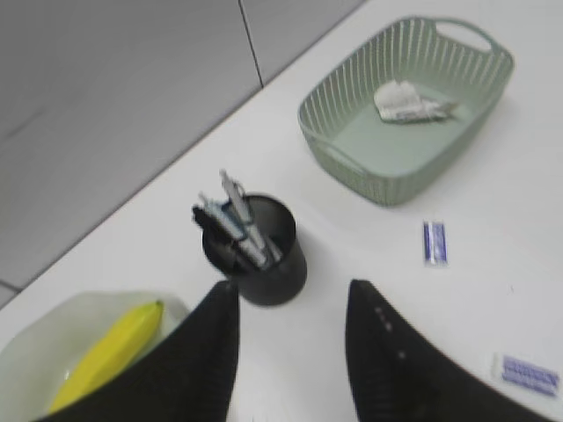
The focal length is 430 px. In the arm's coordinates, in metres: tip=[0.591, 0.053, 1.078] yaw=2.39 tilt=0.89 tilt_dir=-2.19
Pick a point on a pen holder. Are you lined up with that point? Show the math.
Pen holder: at (265, 265)
Going straight down, the gripper lands at: (343, 401)
Offset right in the image ≈ -0.060 m
Offset up in the image ≈ 0.107 m
Image right, in the arm's axes = (cos(yaw), sin(yaw)) = (cos(2.39), sin(2.39)) = (-0.731, 0.683)
Image up, in the arm's axes = (-sin(yaw), cos(yaw)) = (-0.683, -0.731)
Move = offset right × image right + offset up × image up = -0.060 × (-0.731, 0.683) + 0.107 × (-0.683, -0.731) = (-0.029, -0.119) m
Target = tip + move = (0.591, 0.053) + (-0.029, -0.119) = (0.562, -0.066) m
Length of the move = √((-0.029)² + (-0.119)²) = 0.122 m
Lined up (within 0.02 m)? 0.122 ≥ 0.02, so no
